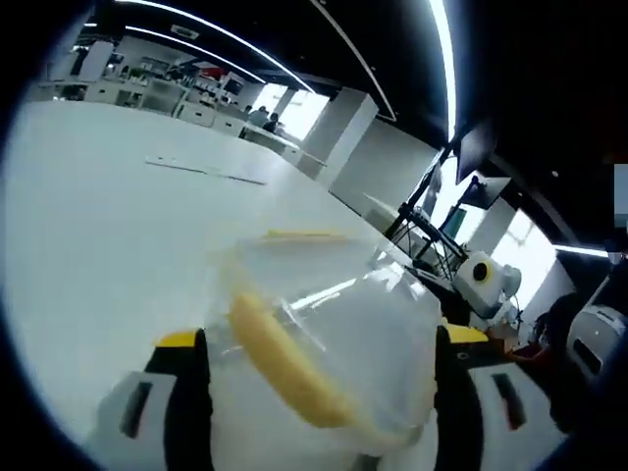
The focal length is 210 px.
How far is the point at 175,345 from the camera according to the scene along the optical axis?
0.070m

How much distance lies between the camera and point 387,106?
3874 mm

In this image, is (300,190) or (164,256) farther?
(300,190)

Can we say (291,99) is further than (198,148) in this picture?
Yes

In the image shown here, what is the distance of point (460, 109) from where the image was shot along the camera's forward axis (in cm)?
218.4

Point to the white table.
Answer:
(108, 226)

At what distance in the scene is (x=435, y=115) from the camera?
9.993 ft

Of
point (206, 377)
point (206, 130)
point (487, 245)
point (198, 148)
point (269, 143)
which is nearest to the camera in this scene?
point (206, 377)

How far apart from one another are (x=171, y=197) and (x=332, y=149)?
4270mm

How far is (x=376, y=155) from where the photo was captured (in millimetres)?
4823

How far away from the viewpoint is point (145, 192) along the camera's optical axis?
0.195 meters

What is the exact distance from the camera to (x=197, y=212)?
23.6 centimetres

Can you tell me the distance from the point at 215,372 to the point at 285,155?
313.7 centimetres

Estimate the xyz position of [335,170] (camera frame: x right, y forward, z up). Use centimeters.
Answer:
(39.5, 459.0, 148.1)

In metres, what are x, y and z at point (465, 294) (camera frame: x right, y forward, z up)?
(0.190, 0.208, -0.078)

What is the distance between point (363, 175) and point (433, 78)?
3103mm

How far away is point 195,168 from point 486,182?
6.388 ft

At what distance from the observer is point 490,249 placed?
3.651m
